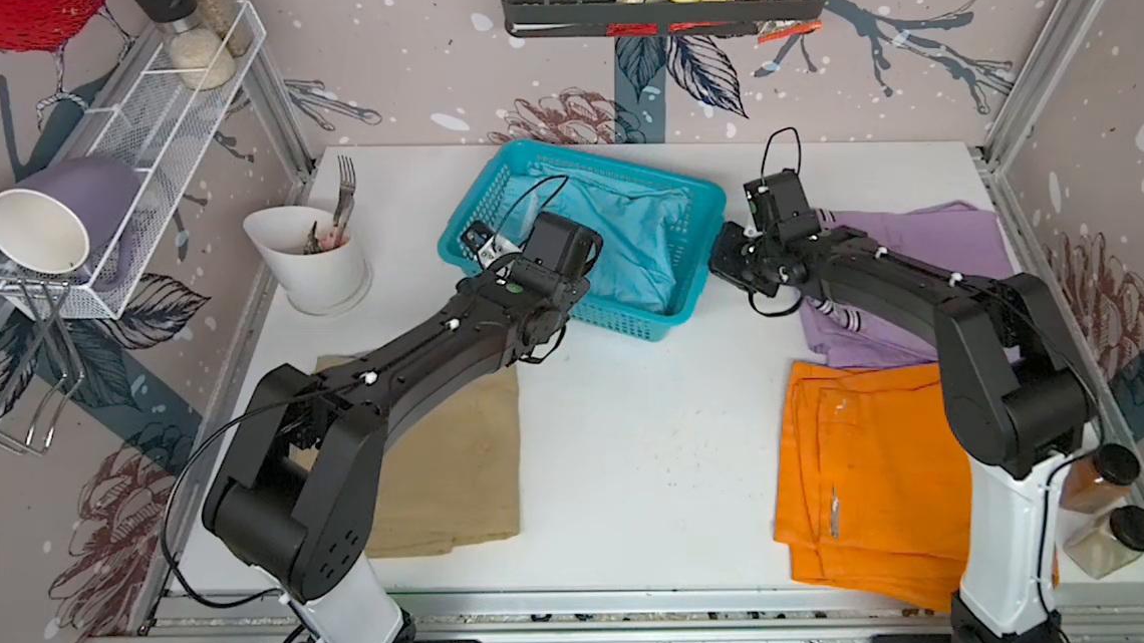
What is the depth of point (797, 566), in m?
0.818
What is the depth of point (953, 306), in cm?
56.7
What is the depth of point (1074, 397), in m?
0.548
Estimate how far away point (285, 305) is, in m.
1.038
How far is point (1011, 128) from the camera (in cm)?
122.1
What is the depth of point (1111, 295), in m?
1.003
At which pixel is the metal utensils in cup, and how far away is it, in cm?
(335, 235), 102.0 cm
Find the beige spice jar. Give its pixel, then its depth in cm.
(1119, 541), 75.0 cm
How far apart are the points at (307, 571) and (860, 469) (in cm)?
64.1
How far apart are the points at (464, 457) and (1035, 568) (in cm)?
60.5
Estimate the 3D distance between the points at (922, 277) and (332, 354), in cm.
75.3
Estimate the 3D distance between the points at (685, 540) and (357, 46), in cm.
83.5
